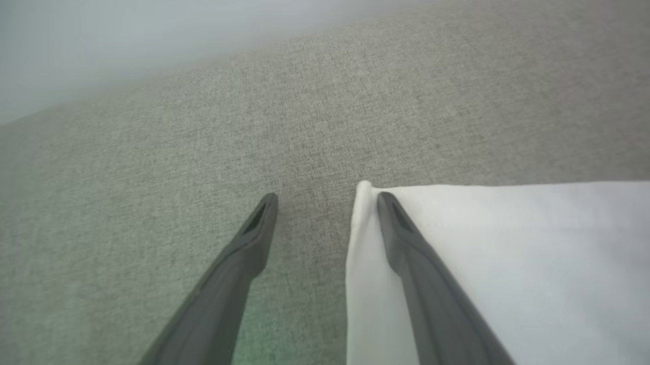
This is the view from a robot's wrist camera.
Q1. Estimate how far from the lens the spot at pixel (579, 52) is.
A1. 10.8 cm from the camera.

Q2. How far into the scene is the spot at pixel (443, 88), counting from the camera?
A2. It's roughly 10.9 cm from the lens.

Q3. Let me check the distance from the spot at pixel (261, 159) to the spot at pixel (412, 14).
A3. Around 11.2 cm, point to point.

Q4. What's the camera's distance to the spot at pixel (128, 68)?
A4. That's 15.0 cm.

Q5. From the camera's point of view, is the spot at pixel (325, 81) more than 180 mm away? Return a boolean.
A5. False

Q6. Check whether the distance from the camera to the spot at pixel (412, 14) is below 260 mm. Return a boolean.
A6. True

